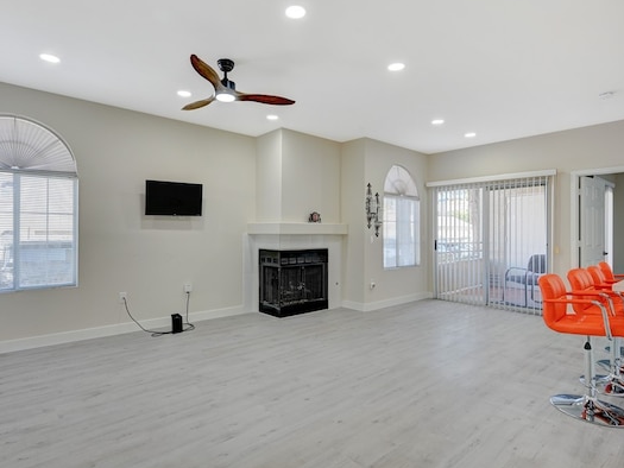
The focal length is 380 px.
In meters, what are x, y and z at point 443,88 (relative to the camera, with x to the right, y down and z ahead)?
(1.38, -1.53, 4.05)

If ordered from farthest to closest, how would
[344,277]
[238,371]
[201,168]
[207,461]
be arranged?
[344,277], [201,168], [238,371], [207,461]

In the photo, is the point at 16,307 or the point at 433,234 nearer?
the point at 16,307

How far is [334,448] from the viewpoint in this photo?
2.23 metres

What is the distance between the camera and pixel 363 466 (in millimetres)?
2062

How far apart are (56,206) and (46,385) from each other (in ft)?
6.72

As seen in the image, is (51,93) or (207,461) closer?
(207,461)

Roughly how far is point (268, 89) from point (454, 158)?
4.18 metres

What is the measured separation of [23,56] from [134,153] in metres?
1.61

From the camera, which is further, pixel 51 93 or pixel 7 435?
pixel 51 93

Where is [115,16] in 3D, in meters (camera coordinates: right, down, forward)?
(-1.40, -1.55, 2.63)

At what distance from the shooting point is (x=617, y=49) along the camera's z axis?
10.7 feet

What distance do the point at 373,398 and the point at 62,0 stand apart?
3.54m

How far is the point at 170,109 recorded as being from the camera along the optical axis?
4.66 m

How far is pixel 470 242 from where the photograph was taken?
665cm

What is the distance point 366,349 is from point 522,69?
122 inches

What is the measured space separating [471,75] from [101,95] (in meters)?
3.93

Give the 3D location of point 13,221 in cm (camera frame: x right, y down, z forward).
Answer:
(-315, -13, 387)

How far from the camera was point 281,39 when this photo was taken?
118 inches

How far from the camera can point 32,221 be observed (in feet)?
13.1

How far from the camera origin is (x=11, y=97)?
12.6ft

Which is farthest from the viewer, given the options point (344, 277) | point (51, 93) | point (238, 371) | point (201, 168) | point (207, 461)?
point (344, 277)

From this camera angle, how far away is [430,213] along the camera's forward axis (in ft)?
23.7
